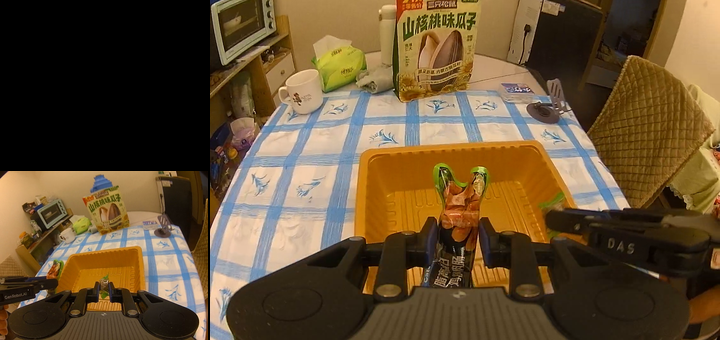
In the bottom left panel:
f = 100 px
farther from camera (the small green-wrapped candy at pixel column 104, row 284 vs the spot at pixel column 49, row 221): The spot at pixel column 49, row 221.
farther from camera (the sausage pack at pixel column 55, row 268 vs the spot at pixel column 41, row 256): The spot at pixel column 41, row 256.
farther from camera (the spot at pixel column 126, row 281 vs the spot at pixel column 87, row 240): The spot at pixel column 87, row 240.
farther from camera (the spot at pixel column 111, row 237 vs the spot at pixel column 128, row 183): The spot at pixel column 128, row 183.
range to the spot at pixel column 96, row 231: 608 millimetres.
